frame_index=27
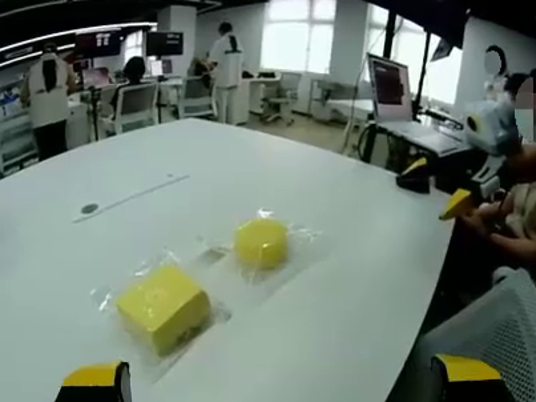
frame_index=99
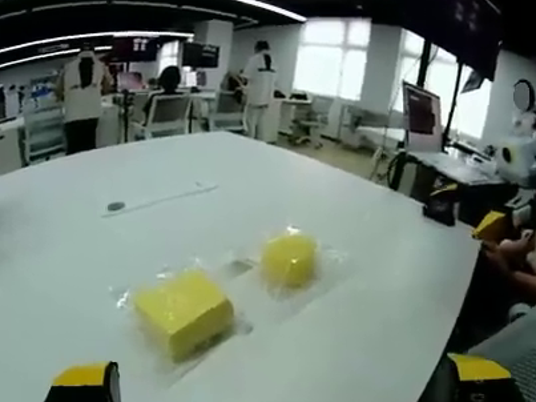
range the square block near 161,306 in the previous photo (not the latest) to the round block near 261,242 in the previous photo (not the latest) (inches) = 6.3
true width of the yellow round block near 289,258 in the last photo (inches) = 3.1
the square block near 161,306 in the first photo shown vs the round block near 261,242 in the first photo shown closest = square block
